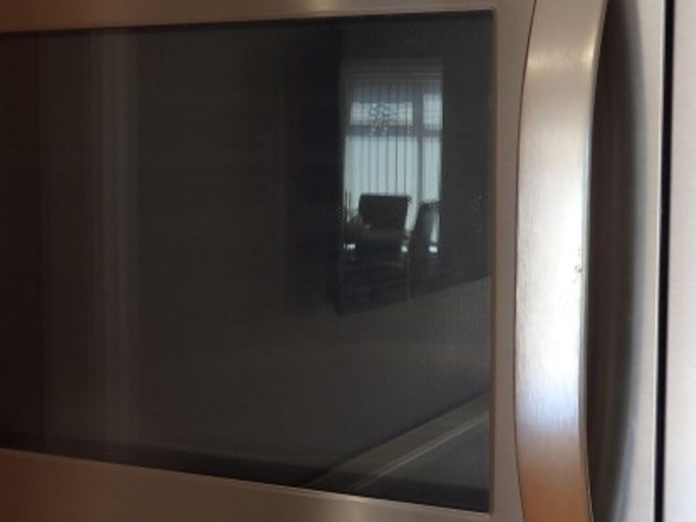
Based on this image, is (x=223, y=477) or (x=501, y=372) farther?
(x=223, y=477)

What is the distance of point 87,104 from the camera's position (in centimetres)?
70

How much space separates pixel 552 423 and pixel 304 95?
230 mm

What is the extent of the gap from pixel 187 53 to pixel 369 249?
0.53 feet

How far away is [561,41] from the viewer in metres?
0.49

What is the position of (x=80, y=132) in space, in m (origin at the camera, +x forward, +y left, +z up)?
(0.70, 0.16, 0.08)

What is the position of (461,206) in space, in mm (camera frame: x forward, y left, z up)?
(570, -58, 28)

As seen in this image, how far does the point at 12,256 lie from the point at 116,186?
9cm

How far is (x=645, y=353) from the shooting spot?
530 millimetres

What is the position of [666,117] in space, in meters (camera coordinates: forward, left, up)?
(0.52, -0.15, 0.07)

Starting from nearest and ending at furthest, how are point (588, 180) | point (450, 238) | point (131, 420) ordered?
point (588, 180)
point (450, 238)
point (131, 420)

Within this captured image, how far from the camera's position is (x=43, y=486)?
726 mm

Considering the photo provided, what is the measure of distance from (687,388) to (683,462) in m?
0.04

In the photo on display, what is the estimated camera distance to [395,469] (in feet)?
2.00

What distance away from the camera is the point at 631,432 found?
1.75ft

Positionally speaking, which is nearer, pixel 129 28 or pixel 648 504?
pixel 648 504

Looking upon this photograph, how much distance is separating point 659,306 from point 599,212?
0.05 meters

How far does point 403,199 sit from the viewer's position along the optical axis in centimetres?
59

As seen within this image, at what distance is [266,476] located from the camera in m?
0.65

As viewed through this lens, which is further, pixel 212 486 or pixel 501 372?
pixel 212 486

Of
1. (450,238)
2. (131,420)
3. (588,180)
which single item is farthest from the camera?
(131,420)

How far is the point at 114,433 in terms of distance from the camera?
0.71m

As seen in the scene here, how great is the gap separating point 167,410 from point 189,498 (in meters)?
0.05
